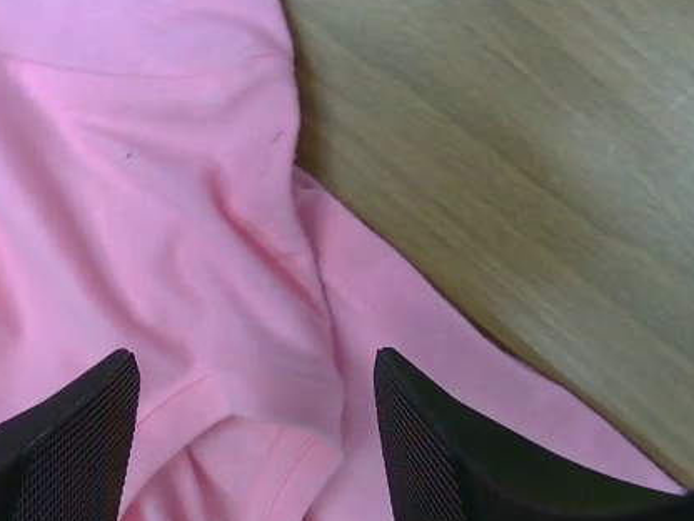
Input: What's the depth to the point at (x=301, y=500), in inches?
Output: 9.0 inches
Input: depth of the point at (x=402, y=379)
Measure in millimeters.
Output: 126 millimeters
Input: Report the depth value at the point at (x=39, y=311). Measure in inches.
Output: 8.6 inches
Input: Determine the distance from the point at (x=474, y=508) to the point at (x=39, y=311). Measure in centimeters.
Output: 18.6 centimeters
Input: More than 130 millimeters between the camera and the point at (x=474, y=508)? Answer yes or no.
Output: no
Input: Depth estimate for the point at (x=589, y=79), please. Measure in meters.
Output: 0.184 meters
